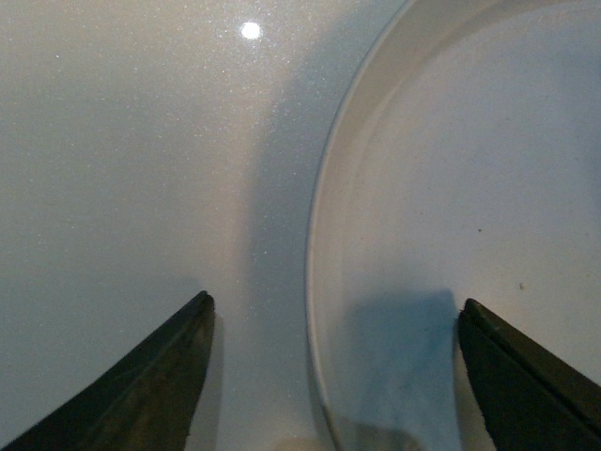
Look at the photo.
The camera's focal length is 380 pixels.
From where the picture was taken, pixel (235,384) is about 98 millimeters away.
Relative to the camera, pixel (262,163) is deeper than pixel (109,374) by 34 millimeters.
The range from the camera to pixel (350,328) is 99 millimeters.
Relative to the camera, pixel (436,16) sits at a depth of 103 millimeters.
The camera is separated from pixel (471,369) by 93 millimeters.
Measured point to point, pixel (350,328) and pixel (262,163) are 50 millimeters apart.
